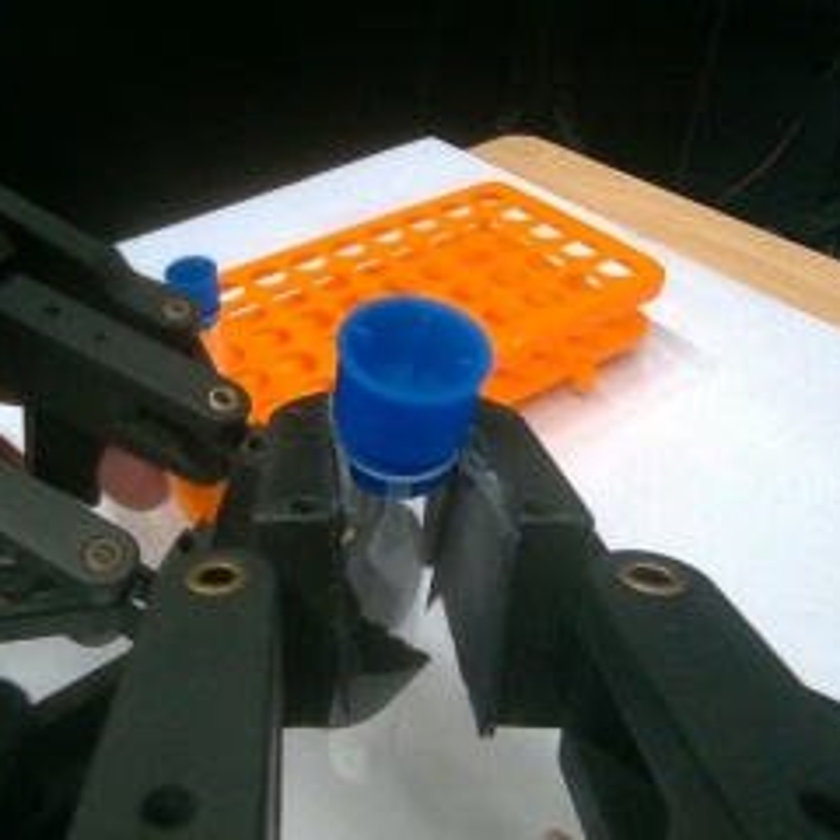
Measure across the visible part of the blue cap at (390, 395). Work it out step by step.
Real span ~ 1.3 cm
Endpoints: (334, 392), (477, 402)
Apparent span = sqrt((477 - 334)**2 + (402 - 392)**2) = 143 px
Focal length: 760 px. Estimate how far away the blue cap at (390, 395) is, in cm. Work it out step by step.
Depth = focal length * real span / apparent span = 760 * 1.3 / 143 = 6.9 cm
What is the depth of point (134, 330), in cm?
13.7
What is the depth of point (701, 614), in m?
0.064
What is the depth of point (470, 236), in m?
0.379
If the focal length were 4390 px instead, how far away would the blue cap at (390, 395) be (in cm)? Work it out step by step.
Depth = focal length * real span / apparent span = 4390 * 1.3 / 143 = 39.9 cm
